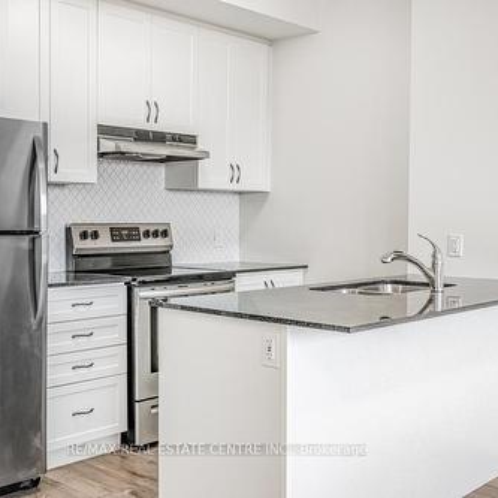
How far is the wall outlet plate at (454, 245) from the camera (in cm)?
368.2
